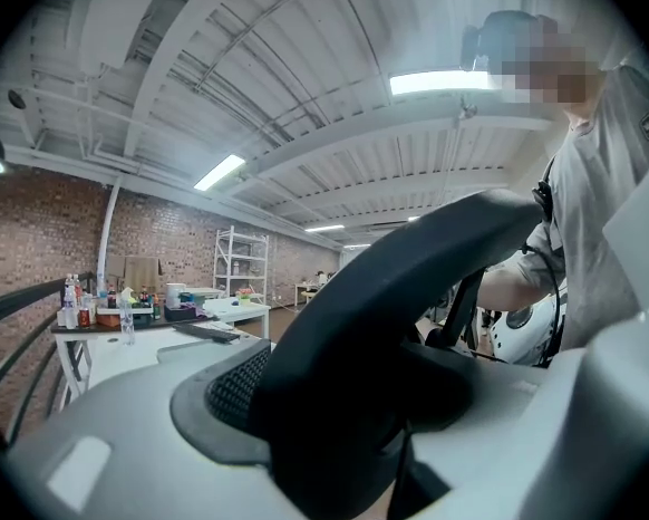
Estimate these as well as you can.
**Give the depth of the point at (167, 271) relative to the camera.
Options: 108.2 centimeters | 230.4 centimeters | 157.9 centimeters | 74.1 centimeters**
230.4 centimeters

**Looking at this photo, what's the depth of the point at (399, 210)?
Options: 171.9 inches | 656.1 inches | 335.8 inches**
171.9 inches

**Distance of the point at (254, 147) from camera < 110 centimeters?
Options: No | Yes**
No

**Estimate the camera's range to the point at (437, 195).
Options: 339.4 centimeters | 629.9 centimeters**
339.4 centimeters

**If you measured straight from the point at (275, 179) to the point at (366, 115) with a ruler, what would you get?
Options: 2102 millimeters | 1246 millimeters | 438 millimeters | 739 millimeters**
2102 millimeters

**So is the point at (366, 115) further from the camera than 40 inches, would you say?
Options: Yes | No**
Yes

